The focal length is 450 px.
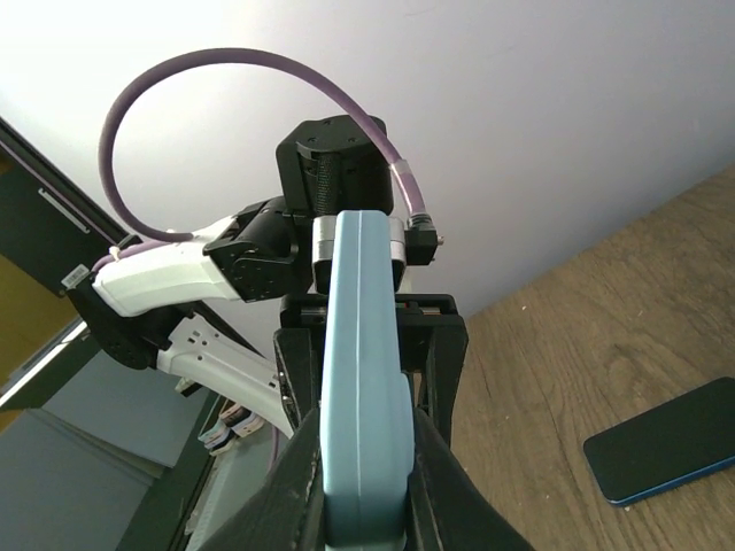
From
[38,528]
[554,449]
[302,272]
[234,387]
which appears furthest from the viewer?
[38,528]

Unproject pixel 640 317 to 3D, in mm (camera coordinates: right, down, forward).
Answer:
(320, 49, 517)

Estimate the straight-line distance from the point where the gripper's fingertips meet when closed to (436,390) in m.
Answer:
0.13

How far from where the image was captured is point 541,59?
2.019ft

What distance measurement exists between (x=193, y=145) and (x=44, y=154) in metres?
0.26

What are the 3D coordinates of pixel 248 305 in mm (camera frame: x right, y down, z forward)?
(-221, 58, 851)

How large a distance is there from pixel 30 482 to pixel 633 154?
3.70 meters

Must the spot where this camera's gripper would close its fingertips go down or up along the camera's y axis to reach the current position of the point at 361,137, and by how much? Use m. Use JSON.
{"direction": "up", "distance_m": 0.118}

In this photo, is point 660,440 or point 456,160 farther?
point 456,160

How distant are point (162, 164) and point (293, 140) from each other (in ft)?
1.76

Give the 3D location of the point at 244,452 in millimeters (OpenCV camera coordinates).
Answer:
(-253, 371, 930)

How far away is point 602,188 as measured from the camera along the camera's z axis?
2.293 feet

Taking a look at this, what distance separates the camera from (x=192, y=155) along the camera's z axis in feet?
2.34

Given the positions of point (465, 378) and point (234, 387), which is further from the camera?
point (465, 378)

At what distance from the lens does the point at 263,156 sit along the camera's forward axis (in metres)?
0.71

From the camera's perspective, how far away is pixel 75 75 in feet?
2.17

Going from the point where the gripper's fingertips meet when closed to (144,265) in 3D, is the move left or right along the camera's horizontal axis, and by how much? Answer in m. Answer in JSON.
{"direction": "left", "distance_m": 0.206}

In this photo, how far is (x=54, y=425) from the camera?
3168mm

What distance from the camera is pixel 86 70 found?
0.66 meters

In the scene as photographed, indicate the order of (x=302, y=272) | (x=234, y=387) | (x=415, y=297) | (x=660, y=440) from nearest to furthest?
1. (x=415, y=297)
2. (x=302, y=272)
3. (x=660, y=440)
4. (x=234, y=387)

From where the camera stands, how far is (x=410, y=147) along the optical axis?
27.01 inches

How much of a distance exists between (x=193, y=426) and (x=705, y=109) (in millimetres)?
3786

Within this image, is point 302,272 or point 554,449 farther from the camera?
point 554,449

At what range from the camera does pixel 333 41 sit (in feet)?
2.03

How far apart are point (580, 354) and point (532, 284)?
0.18 m

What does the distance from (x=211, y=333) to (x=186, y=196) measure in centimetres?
33.3

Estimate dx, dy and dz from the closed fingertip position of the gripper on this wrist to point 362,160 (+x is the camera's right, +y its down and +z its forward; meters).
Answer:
(-0.003, -0.103, 0.173)
